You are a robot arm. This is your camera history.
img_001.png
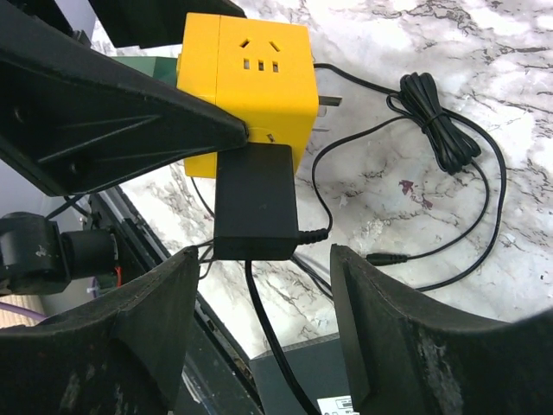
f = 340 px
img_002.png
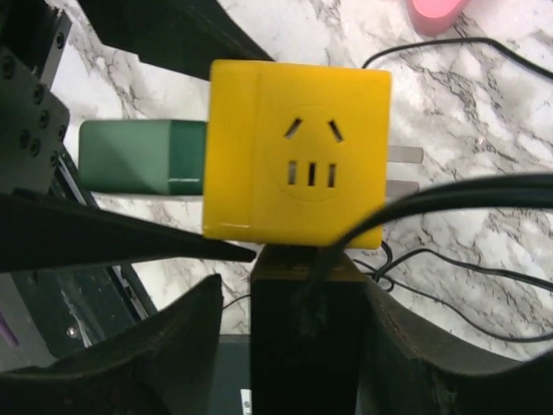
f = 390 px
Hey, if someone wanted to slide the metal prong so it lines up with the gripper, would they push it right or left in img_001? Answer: Left
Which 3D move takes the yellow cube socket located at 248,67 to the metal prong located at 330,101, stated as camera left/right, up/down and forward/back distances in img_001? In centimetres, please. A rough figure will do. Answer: Right 4 cm / down 1 cm / forward 2 cm
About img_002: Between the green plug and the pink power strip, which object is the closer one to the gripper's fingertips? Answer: The green plug
